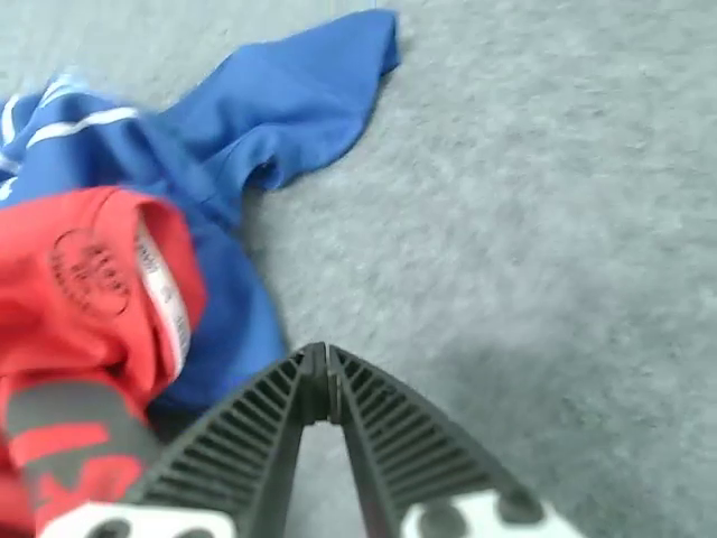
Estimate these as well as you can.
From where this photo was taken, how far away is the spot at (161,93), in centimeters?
33.6 centimeters.
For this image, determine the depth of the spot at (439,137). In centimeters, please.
28.7 centimeters.
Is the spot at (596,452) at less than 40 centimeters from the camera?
Yes.
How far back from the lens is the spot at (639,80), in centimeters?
28.9 centimeters.
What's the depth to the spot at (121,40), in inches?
14.6 inches.
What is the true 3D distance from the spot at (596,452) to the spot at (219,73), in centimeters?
26.7 centimeters.
